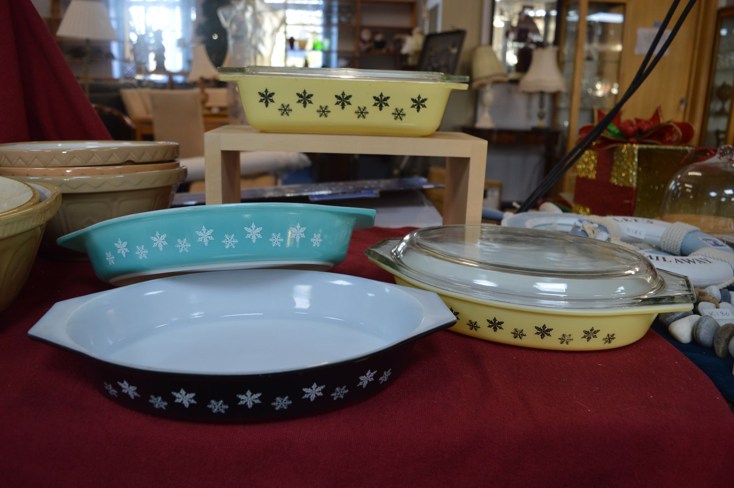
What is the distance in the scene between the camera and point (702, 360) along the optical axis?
1.29 feet

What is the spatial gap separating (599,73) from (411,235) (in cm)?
357

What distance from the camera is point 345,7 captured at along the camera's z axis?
17.2 ft

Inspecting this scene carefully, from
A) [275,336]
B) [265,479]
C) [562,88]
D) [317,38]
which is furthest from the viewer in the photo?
[317,38]

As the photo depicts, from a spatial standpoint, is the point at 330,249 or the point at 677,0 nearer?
the point at 330,249

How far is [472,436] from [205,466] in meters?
0.14

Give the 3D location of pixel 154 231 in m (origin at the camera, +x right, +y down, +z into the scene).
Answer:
(-0.15, -0.01, 0.37)

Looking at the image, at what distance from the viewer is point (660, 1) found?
346 cm

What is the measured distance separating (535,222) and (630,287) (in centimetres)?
34

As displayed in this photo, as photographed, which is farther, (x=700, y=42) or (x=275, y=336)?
(x=700, y=42)

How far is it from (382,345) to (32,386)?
0.21m

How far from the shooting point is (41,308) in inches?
18.2

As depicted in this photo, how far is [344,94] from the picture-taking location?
1.79 ft

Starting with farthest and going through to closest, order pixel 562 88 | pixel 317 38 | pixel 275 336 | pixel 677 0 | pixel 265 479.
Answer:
pixel 317 38, pixel 562 88, pixel 677 0, pixel 275 336, pixel 265 479

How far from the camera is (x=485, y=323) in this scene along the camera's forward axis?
1.30 feet

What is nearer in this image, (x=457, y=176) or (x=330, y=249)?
(x=330, y=249)

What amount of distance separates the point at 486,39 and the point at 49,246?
3610 mm

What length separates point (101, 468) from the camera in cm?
27

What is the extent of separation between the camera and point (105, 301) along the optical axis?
1.19 feet

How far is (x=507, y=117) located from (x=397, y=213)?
10.7 feet

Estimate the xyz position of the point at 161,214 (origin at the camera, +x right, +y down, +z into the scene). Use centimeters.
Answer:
(-14, -2, 37)

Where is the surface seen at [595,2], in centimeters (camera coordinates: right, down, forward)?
(146, -154, 341)

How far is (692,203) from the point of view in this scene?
748mm
